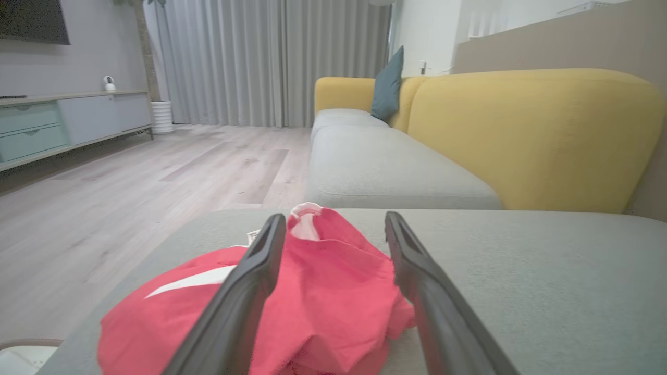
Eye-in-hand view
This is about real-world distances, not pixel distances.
Now find how far pixel (391, 86) is from pixel (527, 284). A rough figure will do.
=> 176 centimeters
How far does pixel (79, 28) lie from the point of view of this shot? A rough figure will do.
=> 207 centimeters
Straight-line distance, pixel (168, 301) to pixel (215, 320)? A rough figure will do.
=> 15 centimeters
Checking: how far is pixel (396, 141) from my camera right now? A rough figure will do.
=> 116 centimeters
Please compute the straight-line distance between pixel (128, 18) and pixel (79, 28). A rough figure will do.
=> 73 centimeters
Checking: how far is pixel (168, 301) from my camera right now? A rough figure will do.
=> 18 centimeters
pixel (391, 86) or pixel (128, 18) nearer to camera
=> Pixel (391, 86)
